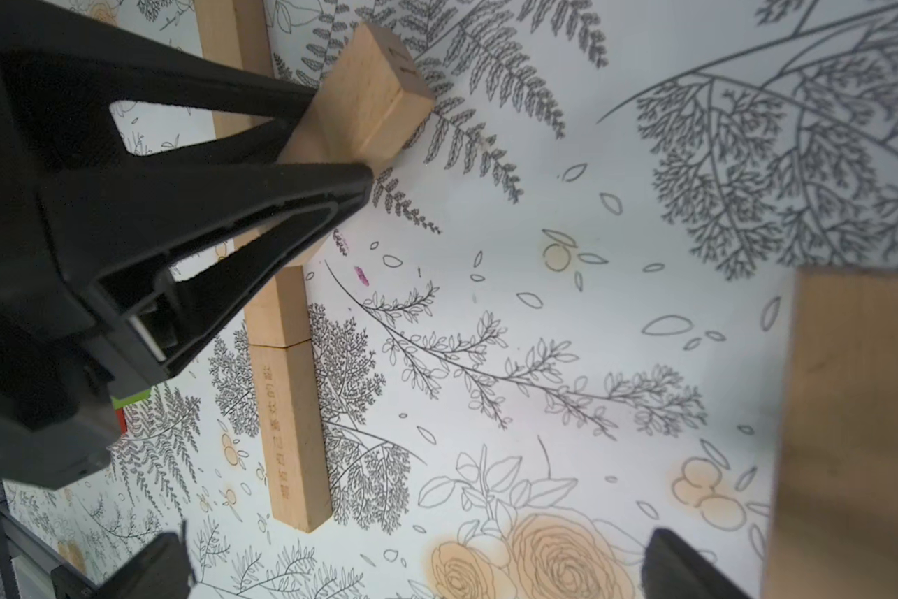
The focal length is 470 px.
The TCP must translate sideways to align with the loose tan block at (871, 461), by 3in to the right.
